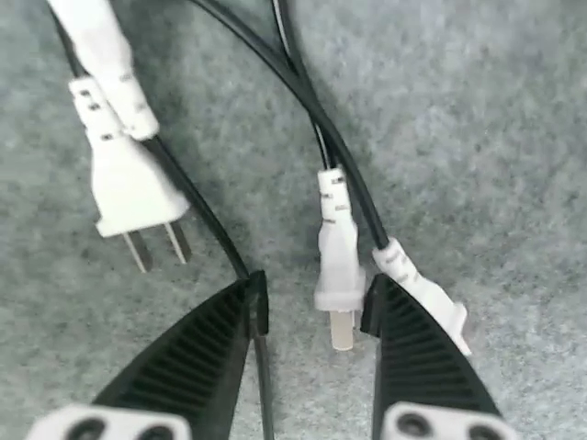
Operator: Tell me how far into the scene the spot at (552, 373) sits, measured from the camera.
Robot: 17.0 cm.
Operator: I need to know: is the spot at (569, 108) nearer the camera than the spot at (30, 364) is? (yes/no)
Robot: Yes.
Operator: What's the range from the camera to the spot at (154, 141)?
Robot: 11.6 cm.
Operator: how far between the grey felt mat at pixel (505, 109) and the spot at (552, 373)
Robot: 11.6 cm.
